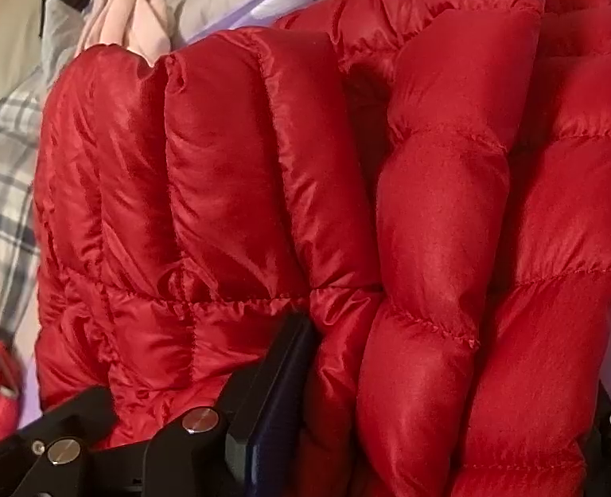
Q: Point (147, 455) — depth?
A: From where the picture was taken, point (147, 455) is about 7.6 centimeters away.
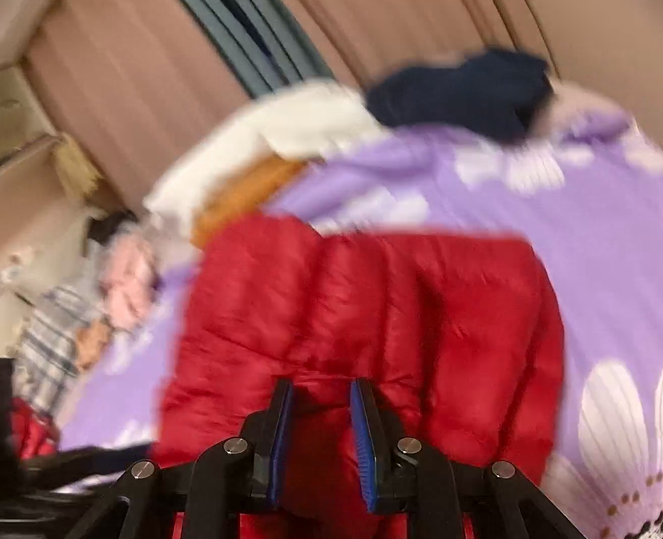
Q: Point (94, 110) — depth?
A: From where the picture was taken, point (94, 110) is about 116.1 centimeters away.
